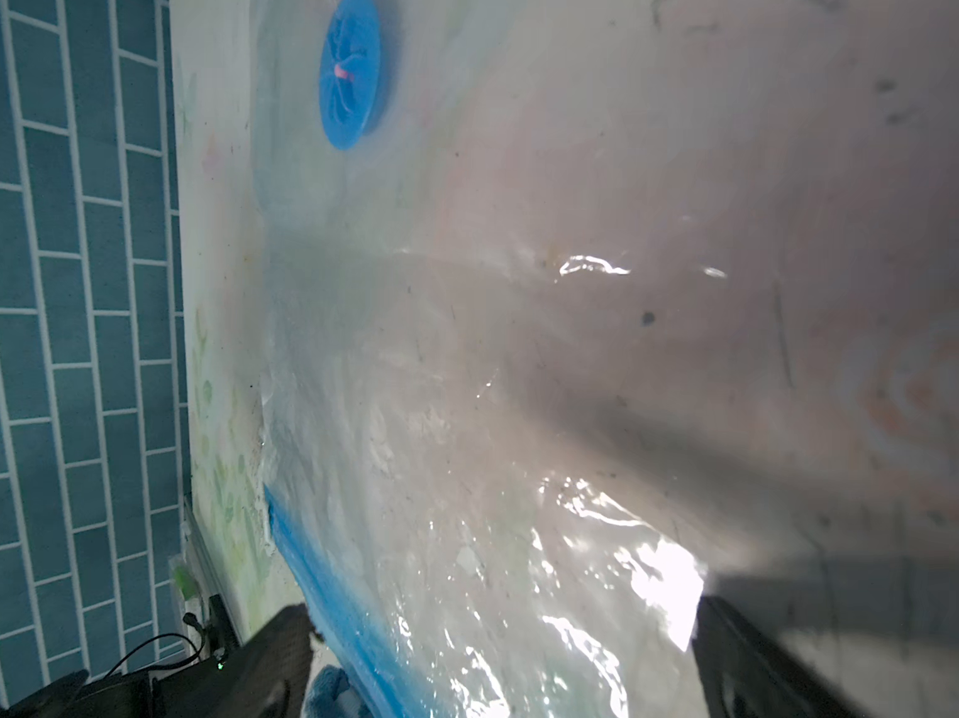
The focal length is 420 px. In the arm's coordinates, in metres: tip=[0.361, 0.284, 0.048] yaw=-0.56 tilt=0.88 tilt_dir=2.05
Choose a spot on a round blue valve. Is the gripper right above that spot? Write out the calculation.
Round blue valve: pixel (349, 70)
Where the gripper would land: (586, 565)
Gap right in the image: about -0.125 m
Gap up in the image: about 0.175 m
Image right, in the arm's axes = (cos(yaw), sin(yaw)) = (cos(-0.56), sin(-0.56)) = (0.847, -0.531)
Image up, in the arm's axes = (-sin(yaw), cos(yaw)) = (0.531, 0.847)
Move = gap right * image right + gap up * image up = -0.125 * (0.847, -0.531) + 0.175 * (0.531, 0.847) = (-0.013, 0.215) m
New position = tip + move = (0.361, 0.284) + (-0.013, 0.215) = (0.348, 0.499) m
Length of the move = sqrt((-0.013)^2 + 0.215^2) = 0.215 m
Lined up (within 0.02 m)? 0.215 >= 0.02, so no
